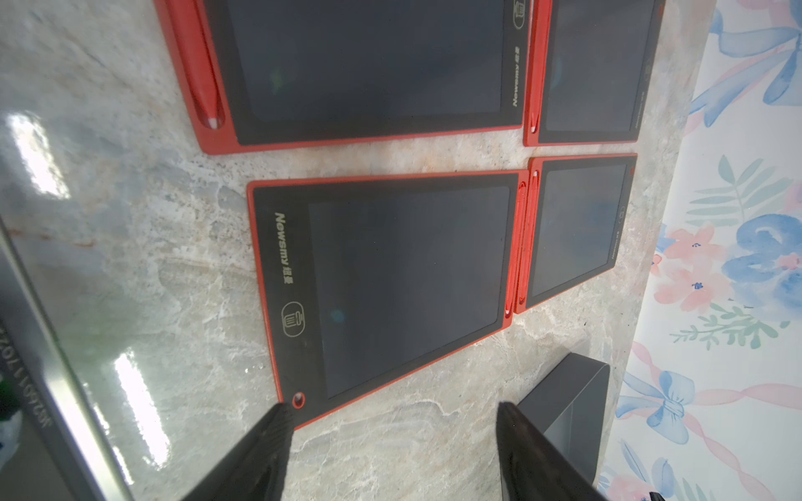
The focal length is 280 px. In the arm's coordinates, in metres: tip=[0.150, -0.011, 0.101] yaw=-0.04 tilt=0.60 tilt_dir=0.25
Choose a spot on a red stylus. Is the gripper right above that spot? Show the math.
Red stylus: at (185, 16)
Where the gripper would land: (312, 306)
Offset right in the picture ≈ -0.038 m
Offset up in the picture ≈ 0.128 m
Picture right, in the arm's axes = (cos(yaw), sin(yaw)) = (cos(-0.04), sin(-0.04)) = (0.999, -0.040)
Picture up, in the arm's axes = (-sin(yaw), cos(yaw)) = (0.040, 0.999)
Move = offset right * picture right + offset up * picture up = -0.038 * (0.999, -0.040) + 0.128 * (0.040, 0.999) = (-0.033, 0.129) m
Goal = tip + move = (0.150, -0.011) + (-0.033, 0.129) = (0.117, 0.118) m
Distance to move = sqrt((-0.033)^2 + 0.129^2) = 0.133 m
Lined up (within 0.02 m)? 0.133 >= 0.02, so no
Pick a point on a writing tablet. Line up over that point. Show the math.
Writing tablet: at (580, 188)
Where the gripper would land: (312, 306)
Offset right in the picture ≈ 0.293 m
Offset up in the picture ≈ 0.049 m
Picture right, in the arm's axes = (cos(yaw), sin(yaw)) = (cos(-0.04), sin(-0.04)) = (0.999, -0.040)
Picture up, in the arm's axes = (-sin(yaw), cos(yaw)) = (0.040, 0.999)
Move = offset right * picture right + offset up * picture up = 0.293 * (0.999, -0.040) + 0.049 * (0.040, 0.999) = (0.295, 0.037) m
Goal = tip + move = (0.150, -0.011) + (0.295, 0.037) = (0.445, 0.026) m
Distance to move = sqrt(0.295^2 + 0.037^2) = 0.297 m
Lined up before moving (within 0.02 m)? 0.297 >= 0.02, so no
